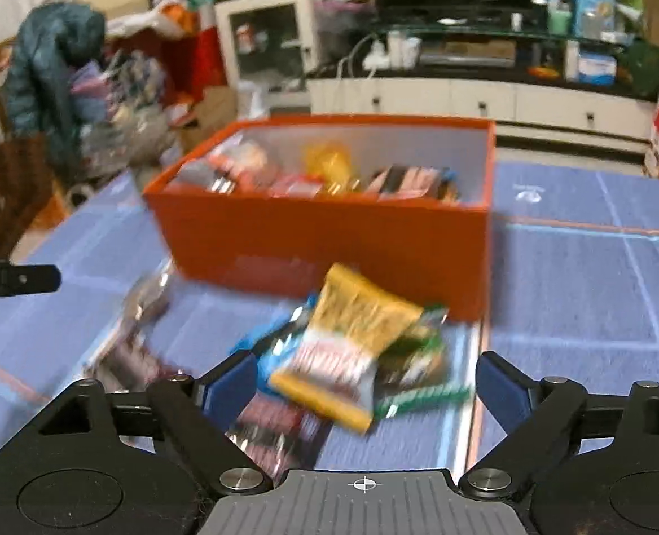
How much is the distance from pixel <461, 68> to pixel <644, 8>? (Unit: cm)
~83.6 cm.

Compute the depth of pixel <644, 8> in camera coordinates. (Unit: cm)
~105.3 cm.

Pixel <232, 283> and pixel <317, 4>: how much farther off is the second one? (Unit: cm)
~110.6 cm.

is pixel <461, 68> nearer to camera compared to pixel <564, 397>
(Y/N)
N.

